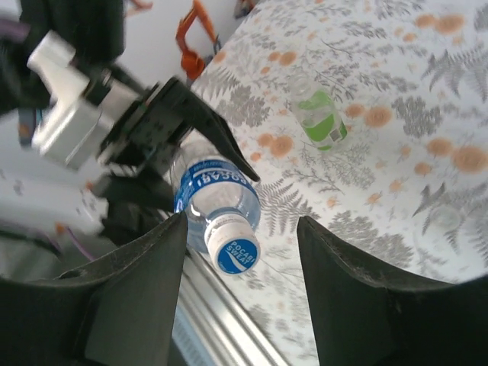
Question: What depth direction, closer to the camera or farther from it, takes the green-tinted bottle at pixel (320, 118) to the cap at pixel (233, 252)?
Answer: closer

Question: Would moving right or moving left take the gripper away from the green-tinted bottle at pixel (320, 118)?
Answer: left

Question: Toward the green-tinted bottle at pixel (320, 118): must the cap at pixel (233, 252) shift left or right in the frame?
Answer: right

